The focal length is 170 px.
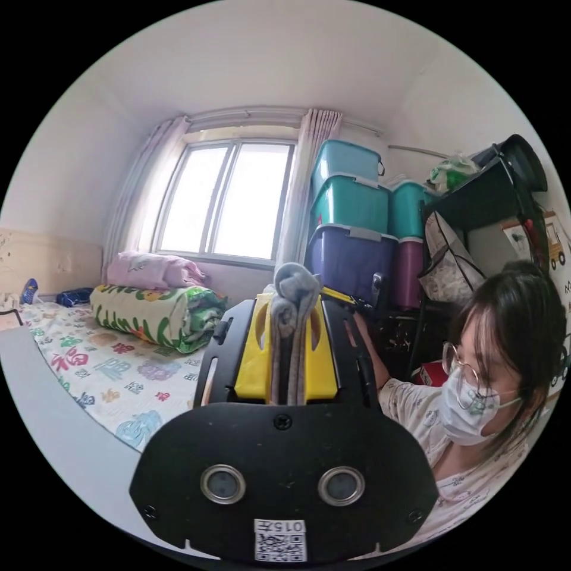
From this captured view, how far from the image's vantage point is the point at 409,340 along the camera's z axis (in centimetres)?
87.5

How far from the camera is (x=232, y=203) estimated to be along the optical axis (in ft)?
6.39

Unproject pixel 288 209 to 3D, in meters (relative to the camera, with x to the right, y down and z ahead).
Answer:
(-0.011, -0.776, 1.466)

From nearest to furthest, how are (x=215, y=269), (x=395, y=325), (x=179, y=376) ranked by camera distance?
1. (x=179, y=376)
2. (x=395, y=325)
3. (x=215, y=269)

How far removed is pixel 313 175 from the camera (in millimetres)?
1371

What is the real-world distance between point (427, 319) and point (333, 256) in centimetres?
75.1

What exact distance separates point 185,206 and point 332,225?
2193 mm

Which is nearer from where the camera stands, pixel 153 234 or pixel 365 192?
pixel 365 192

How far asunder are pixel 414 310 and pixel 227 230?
2.12 m

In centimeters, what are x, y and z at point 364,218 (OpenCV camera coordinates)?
(50.2, -48.7, 99.1)

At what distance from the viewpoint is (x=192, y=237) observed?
6.434 ft

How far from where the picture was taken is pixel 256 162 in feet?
6.31

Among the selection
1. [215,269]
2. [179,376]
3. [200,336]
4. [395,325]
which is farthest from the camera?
[215,269]

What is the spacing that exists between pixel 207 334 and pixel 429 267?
5.400ft

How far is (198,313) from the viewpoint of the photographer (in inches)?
44.59

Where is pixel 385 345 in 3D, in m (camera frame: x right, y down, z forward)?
(0.607, 0.342, 0.916)

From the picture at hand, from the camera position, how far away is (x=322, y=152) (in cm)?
106.8

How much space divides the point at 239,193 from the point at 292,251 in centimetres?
125.8

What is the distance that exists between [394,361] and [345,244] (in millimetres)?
809

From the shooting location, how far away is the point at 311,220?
4.766 ft

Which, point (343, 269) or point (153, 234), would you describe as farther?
point (153, 234)

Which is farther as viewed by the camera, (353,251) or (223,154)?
(223,154)

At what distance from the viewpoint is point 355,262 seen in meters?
0.96
